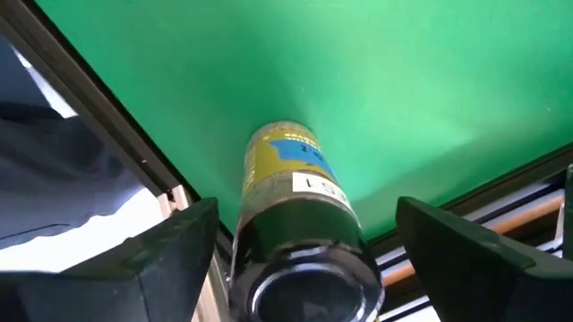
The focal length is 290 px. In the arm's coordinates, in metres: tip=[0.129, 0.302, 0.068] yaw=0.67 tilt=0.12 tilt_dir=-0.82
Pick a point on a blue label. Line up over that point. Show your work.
Blue label: at (295, 150)
Where the gripper would land: (313, 210)
Offset right in the picture ≈ -0.006 m
Offset up in the picture ≈ 0.015 m
Picture right, in the arm's axes = (cos(yaw), sin(yaw)) = (cos(0.67), sin(0.67)) = (0.784, 0.621)
Picture up, in the arm's axes = (-sin(yaw), cos(yaw)) = (-0.621, 0.784)
Move = offset right × picture right + offset up × picture up = -0.006 × (0.784, 0.621) + 0.015 × (-0.621, 0.784) = (-0.014, 0.008) m
Target = tip + move = (0.129, 0.302) + (-0.014, 0.008) = (0.115, 0.310) m
Length of the move = √((-0.014)² + 0.008²) = 0.016 m
Already lined up (within 0.02 m)? 0.016 < 0.02, so yes
